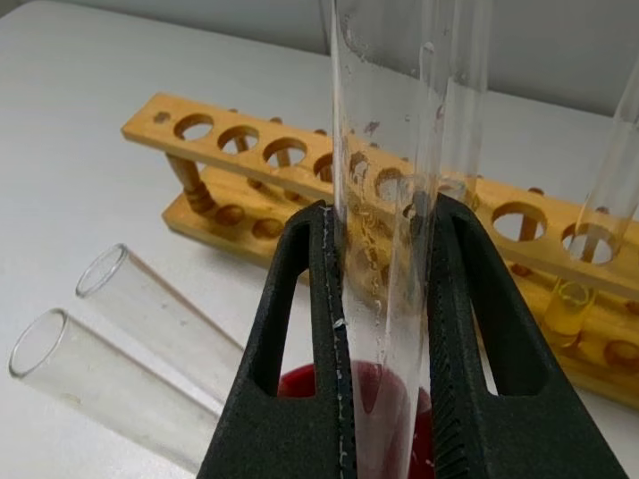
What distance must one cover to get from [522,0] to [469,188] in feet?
0.72

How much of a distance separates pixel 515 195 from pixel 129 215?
0.27m

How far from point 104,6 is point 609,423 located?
2.024ft

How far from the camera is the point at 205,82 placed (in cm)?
51.0

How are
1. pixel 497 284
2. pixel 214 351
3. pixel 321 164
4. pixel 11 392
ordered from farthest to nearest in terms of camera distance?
pixel 11 392, pixel 321 164, pixel 214 351, pixel 497 284

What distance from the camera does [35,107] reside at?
1.693ft

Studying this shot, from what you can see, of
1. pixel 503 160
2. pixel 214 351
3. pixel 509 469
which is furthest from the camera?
pixel 503 160

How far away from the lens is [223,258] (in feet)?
1.21

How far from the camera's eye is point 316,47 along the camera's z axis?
1.717 feet

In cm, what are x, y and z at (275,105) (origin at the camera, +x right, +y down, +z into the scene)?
(-3.5, -10.8, 47.5)

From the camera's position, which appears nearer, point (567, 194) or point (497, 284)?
point (497, 284)

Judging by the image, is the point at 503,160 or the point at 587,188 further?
the point at 503,160

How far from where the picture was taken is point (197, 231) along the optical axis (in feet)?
1.21

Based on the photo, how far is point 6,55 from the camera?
590 millimetres

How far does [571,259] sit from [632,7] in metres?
0.22

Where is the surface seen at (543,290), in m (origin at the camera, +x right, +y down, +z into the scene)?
(0.117, 0.027, 0.301)

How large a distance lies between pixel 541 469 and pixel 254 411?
42 millimetres

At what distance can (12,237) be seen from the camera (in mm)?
405

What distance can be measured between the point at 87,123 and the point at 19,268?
157 millimetres

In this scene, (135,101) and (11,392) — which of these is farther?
(135,101)

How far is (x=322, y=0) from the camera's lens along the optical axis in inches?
18.96

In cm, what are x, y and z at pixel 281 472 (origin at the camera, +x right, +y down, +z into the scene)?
(-0.5, 3.2, 8.0)

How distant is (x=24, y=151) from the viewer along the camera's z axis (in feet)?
1.55
